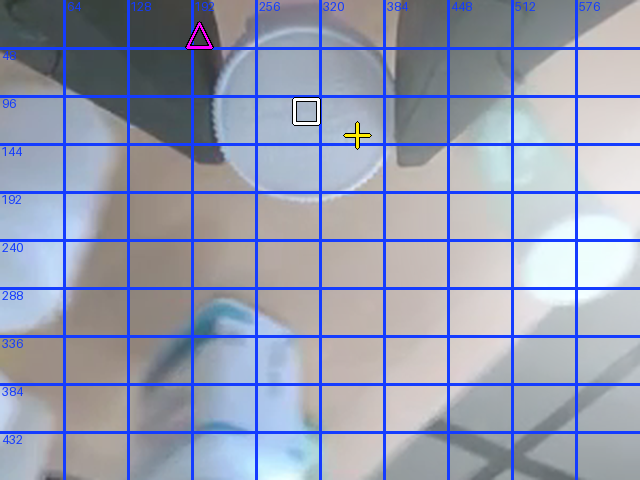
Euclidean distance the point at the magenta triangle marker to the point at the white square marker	1.8 centimetres
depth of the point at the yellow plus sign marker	10.0 centimetres
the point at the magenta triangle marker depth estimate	9.3 centimetres
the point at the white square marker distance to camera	9.8 centimetres
